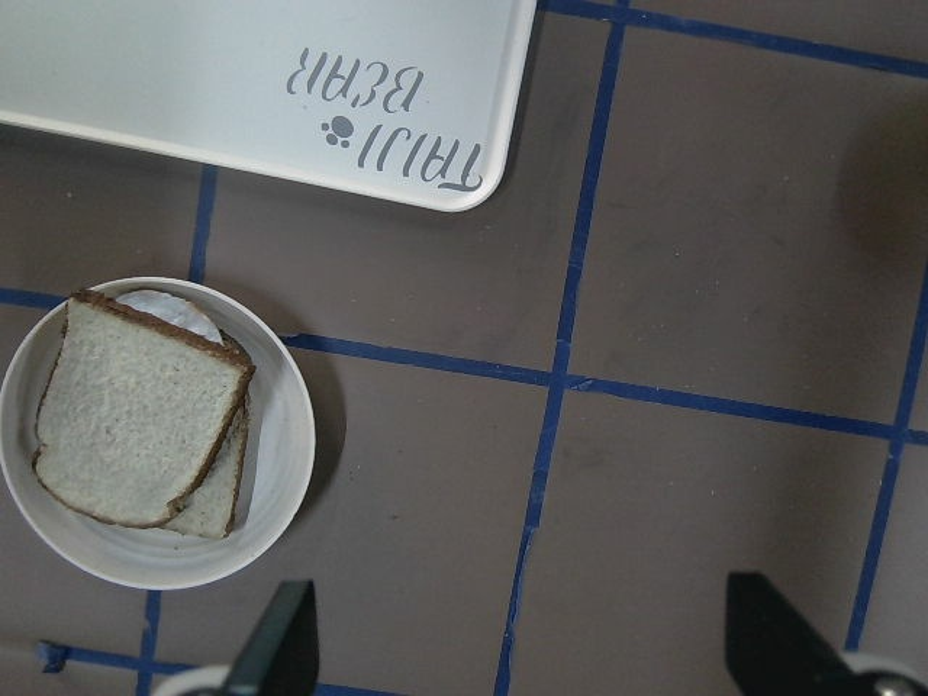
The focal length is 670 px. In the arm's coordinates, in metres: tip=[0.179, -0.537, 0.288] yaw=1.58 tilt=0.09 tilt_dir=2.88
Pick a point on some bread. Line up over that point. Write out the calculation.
Bread: pixel (142, 398)
Where the gripper would land: (476, 425)
Error right in the image ≈ -0.199 m
Error up in the image ≈ 0.028 m
Image right, in the arm's axes = (cos(yaw), sin(yaw)) = (cos(1.58), sin(1.58)) = (-0.009, 1.000)
Image up, in the arm's axes = (-sin(yaw), cos(yaw)) = (-1.000, -0.009)
Move = error right × image right + error up × image up = -0.199 × (-0.009, 1.000) + 0.028 × (-1.000, -0.009) = (-0.026, -0.199) m
Goal = tip + move = (0.179, -0.537) + (-0.026, -0.199) = (0.153, -0.736) m
Length of the move = √((-0.026)² + (-0.199)²) = 0.201 m
Lined up to begin with (within 0.02 m)? 0.201 ≥ 0.02, so no
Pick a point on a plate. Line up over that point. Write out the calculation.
Plate: pixel (150, 558)
Where the gripper would land: (476, 425)
Error right in the image ≈ -0.216 m
Error up in the image ≈ -0.082 m
Image right, in the arm's axes = (cos(yaw), sin(yaw)) = (cos(1.58), sin(1.58)) = (-0.009, 1.000)
Image up, in the arm's axes = (-sin(yaw), cos(yaw)) = (-1.000, -0.009)
Move = error right × image right + error up × image up = -0.216 × (-0.009, 1.000) + (-0.082) × (-1.000, -0.009) = (0.084, -0.215) m
Goal = tip + move = (0.179, -0.537) + (0.084, -0.215) = (0.263, -0.752) m
Length of the move = √(0.084² + (-0.215)²) = 0.231 m
Lined up to begin with (within 0.02 m)? 0.231 ≥ 0.02, so no
